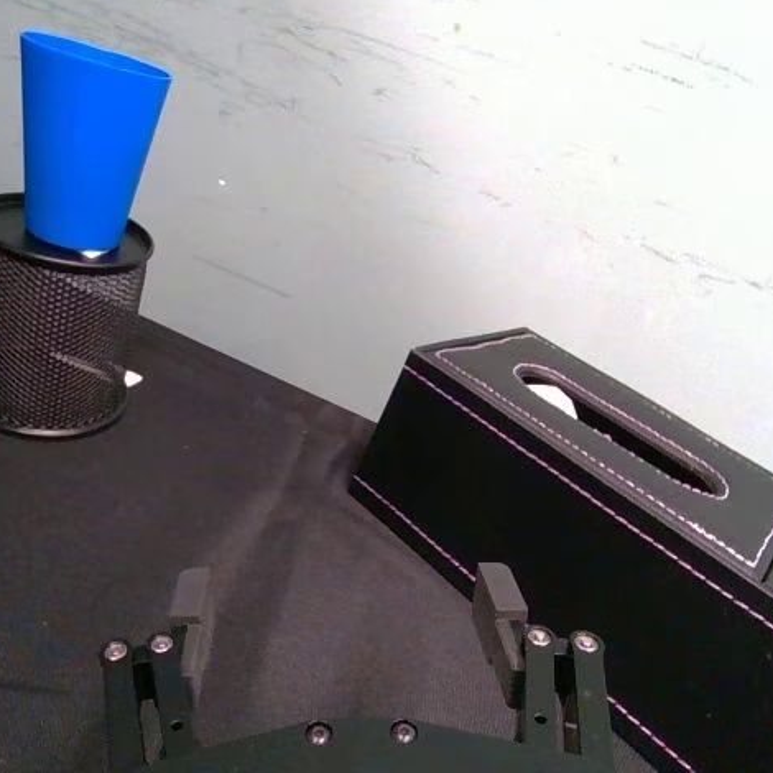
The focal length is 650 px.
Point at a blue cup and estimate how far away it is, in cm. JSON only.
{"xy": [94, 99], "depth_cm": 25.6}
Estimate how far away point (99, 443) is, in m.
0.33
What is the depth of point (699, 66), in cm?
51.3
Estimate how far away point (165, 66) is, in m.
0.67
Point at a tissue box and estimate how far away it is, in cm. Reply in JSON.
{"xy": [643, 535], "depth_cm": 25.6}
